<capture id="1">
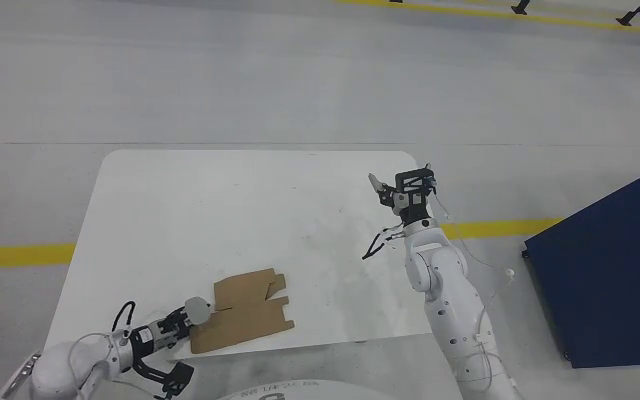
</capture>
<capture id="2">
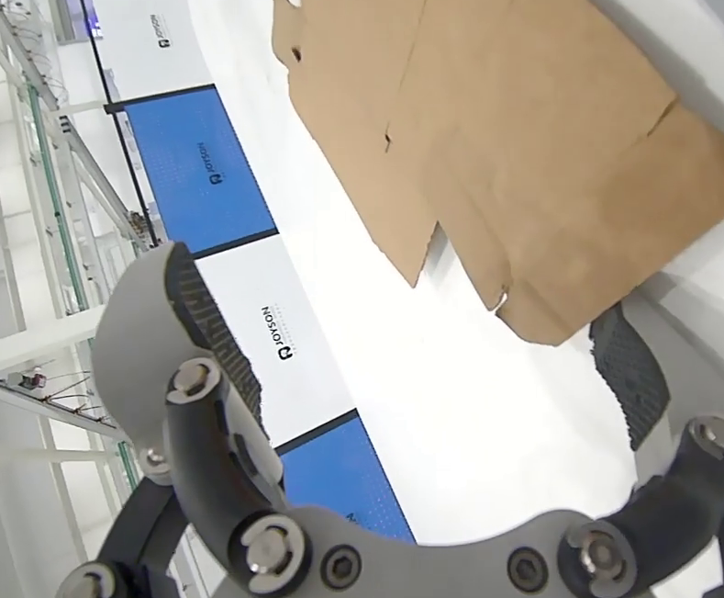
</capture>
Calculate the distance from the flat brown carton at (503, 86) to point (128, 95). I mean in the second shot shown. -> Around 411 cm
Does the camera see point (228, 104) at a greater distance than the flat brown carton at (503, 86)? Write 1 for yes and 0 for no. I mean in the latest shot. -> 1
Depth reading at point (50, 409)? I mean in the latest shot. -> Around 513 cm
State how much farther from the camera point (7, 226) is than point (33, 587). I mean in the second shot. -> Around 135 cm
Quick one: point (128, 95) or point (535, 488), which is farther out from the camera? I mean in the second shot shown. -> Point (128, 95)
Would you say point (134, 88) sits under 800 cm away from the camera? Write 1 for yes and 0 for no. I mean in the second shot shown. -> 1
